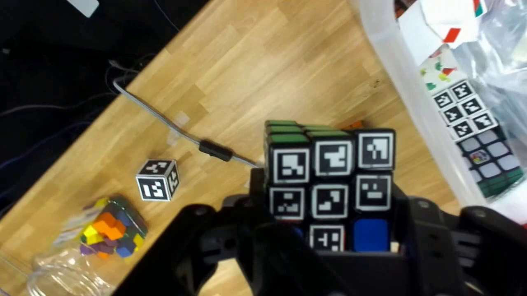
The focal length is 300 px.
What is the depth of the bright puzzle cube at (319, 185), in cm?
13.3
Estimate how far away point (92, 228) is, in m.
0.541
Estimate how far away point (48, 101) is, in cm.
128.8
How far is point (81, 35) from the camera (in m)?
1.155
